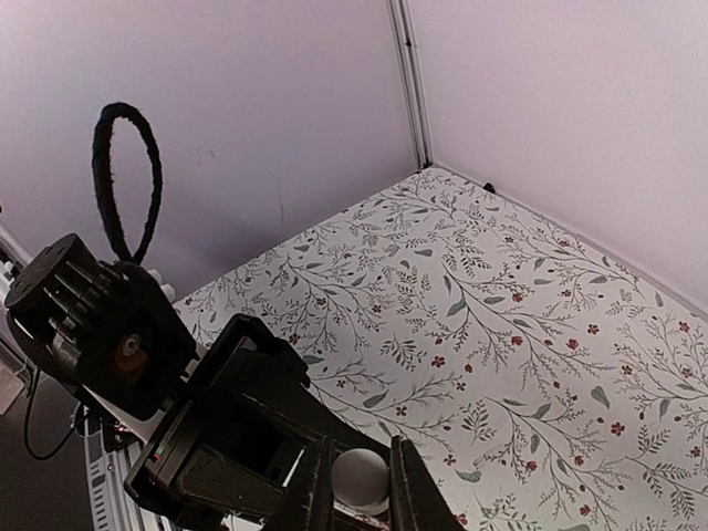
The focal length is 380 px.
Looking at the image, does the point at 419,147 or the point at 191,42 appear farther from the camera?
the point at 419,147

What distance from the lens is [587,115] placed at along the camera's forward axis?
448 millimetres

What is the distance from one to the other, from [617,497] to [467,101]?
675mm

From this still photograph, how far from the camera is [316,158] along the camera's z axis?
0.742 m

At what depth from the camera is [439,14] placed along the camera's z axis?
582 millimetres

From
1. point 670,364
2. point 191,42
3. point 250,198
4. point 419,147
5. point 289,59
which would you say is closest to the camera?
point 670,364

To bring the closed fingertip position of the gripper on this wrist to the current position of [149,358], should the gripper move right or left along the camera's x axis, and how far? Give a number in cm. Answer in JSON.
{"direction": "left", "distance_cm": 6.2}

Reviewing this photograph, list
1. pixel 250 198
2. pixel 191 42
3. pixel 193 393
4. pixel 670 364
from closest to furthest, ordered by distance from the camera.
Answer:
pixel 193 393, pixel 670 364, pixel 191 42, pixel 250 198

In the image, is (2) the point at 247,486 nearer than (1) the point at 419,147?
Yes

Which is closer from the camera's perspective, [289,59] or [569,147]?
[569,147]

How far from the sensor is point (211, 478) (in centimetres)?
11.4

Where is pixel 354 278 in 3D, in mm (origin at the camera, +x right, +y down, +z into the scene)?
(-1, 24, 599)

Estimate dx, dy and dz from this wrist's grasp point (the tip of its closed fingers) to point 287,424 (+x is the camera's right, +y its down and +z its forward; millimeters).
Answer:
(-26, 7, 35)

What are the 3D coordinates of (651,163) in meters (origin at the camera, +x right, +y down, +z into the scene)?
(0.402, -0.135, 0.391)

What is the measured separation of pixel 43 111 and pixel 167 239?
334mm

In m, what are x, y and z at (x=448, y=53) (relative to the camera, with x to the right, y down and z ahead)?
(0.177, -0.396, 0.625)

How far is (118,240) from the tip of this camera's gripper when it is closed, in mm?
104

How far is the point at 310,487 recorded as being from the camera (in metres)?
0.069

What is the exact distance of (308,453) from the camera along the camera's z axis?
8.3 centimetres

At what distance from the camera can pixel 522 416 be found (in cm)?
36.7

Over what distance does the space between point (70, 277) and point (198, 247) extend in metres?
0.656

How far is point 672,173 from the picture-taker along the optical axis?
366mm

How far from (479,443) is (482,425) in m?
0.022

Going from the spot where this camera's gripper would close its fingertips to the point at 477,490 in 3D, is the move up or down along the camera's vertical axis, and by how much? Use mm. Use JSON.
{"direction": "down", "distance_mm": 178}

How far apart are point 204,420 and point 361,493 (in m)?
0.080

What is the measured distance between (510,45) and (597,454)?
0.581 meters

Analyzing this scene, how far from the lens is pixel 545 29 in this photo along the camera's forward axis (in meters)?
0.427
